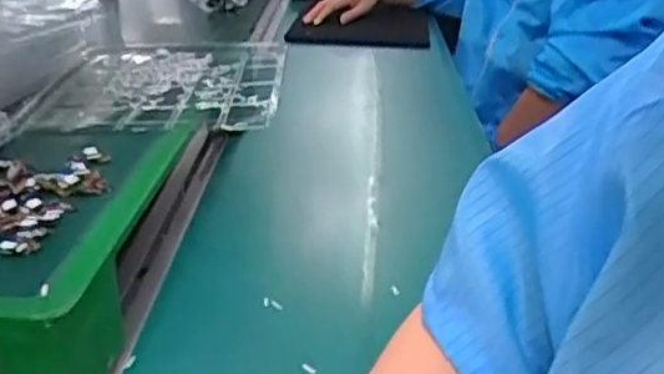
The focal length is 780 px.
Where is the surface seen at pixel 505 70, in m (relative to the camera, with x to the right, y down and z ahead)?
(0.276, -0.186, 1.244)

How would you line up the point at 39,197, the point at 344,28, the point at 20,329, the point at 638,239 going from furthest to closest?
the point at 344,28 > the point at 39,197 > the point at 20,329 > the point at 638,239

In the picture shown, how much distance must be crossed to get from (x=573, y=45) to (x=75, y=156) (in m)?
0.839

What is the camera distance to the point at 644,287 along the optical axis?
0.255 m

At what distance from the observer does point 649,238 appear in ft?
0.816

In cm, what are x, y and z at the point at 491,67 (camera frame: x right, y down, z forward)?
(26.0, -19.4, 127.2)

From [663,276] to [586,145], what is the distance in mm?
79

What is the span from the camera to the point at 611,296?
0.259 metres

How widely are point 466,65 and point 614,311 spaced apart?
3.549 feet

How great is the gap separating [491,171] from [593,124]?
0.057 m

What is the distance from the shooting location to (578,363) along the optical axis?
0.271m

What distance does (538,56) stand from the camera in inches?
47.25

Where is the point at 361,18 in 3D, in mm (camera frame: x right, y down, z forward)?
(52, -296, 1363)

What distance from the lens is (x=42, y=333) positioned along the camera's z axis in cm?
39.7

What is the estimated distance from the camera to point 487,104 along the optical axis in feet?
4.066

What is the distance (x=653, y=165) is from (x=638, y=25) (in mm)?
963

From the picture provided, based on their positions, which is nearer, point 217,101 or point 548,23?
point 217,101

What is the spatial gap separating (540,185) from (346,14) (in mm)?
1055

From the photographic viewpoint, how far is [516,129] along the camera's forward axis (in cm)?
126.4

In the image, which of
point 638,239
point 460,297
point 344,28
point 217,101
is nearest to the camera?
point 638,239

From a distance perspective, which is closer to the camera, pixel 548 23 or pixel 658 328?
pixel 658 328

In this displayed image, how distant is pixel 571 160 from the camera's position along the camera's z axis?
1.055 feet

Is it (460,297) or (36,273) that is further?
(36,273)
